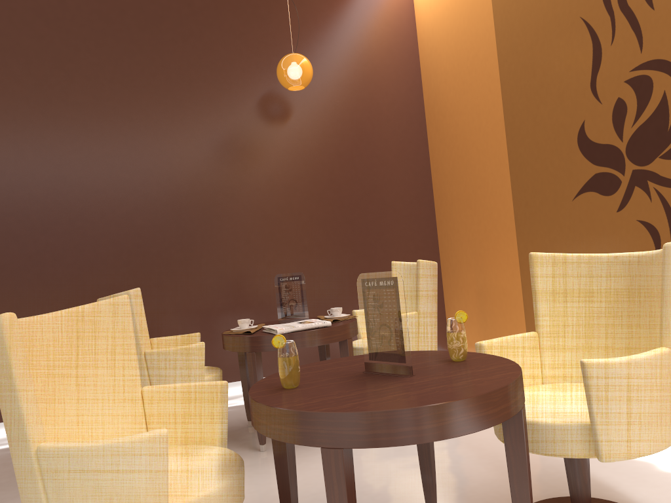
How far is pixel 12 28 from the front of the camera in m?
4.57

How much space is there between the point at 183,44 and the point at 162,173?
1155mm

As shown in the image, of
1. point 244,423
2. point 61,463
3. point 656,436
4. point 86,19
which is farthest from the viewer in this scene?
point 86,19

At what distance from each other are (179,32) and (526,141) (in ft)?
10.3

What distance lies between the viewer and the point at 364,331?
198 cm

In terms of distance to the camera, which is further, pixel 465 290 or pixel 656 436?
pixel 465 290

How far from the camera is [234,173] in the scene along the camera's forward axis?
5.14 m

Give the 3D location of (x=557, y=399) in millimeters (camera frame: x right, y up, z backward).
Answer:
(835, -556, -2187)

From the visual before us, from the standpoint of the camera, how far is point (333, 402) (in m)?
1.59

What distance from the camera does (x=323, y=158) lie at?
5349mm

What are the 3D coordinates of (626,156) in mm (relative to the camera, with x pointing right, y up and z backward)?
(1444, 473, -2882)

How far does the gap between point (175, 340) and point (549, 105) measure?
2797 millimetres

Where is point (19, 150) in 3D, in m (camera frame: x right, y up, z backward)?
(-2.47, 0.79, -4.54)

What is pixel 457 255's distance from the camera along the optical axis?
512cm

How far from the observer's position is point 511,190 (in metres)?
4.06

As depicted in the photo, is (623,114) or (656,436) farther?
(623,114)

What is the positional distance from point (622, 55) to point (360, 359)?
2.00 m

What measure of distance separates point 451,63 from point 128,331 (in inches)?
147

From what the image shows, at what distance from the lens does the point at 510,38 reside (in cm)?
388

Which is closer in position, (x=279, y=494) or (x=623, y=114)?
(x=279, y=494)

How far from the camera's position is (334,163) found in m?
5.37

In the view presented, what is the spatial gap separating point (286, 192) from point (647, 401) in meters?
3.84

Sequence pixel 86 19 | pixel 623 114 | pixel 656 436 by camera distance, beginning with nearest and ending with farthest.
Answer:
pixel 656 436 < pixel 623 114 < pixel 86 19
